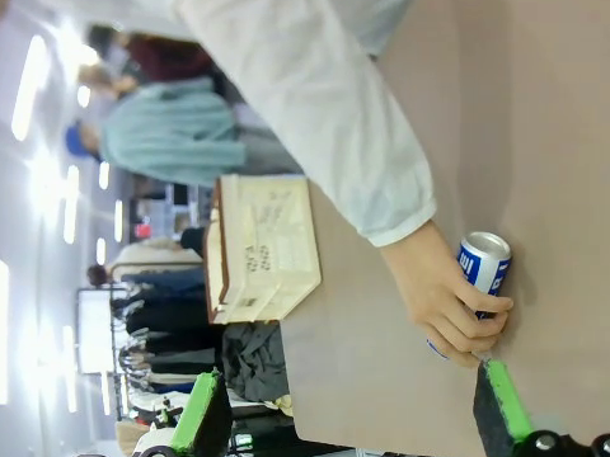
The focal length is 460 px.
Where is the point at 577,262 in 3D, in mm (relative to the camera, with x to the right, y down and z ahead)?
(234, 29, 353)

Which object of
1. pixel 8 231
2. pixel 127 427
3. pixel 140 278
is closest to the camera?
pixel 127 427

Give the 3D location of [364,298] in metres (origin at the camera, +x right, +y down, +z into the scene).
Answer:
(0.098, 0.118, 0.769)

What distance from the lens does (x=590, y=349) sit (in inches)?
13.19

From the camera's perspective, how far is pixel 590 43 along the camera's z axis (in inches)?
12.67

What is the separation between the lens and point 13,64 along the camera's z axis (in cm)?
278.9

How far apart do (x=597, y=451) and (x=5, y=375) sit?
8.694 feet

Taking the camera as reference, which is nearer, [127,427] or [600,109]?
[600,109]

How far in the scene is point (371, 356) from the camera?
0.744 metres

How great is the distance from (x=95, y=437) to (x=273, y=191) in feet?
8.768

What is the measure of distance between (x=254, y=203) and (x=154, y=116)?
3.420 ft

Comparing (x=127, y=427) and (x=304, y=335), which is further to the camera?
(x=127, y=427)

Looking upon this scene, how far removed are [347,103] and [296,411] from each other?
3.022 feet

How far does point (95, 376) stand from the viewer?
2758 mm

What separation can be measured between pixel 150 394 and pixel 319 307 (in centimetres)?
99.5

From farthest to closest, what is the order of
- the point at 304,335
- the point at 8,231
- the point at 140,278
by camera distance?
the point at 8,231
the point at 140,278
the point at 304,335

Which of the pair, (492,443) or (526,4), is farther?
(526,4)

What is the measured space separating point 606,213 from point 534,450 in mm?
309

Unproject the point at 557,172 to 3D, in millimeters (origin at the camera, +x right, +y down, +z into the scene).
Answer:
(225, -52, 372)

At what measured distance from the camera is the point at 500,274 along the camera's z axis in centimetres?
43.1

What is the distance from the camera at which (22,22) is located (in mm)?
2925

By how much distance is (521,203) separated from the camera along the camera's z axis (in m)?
0.419

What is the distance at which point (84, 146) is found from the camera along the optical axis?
6.074 feet
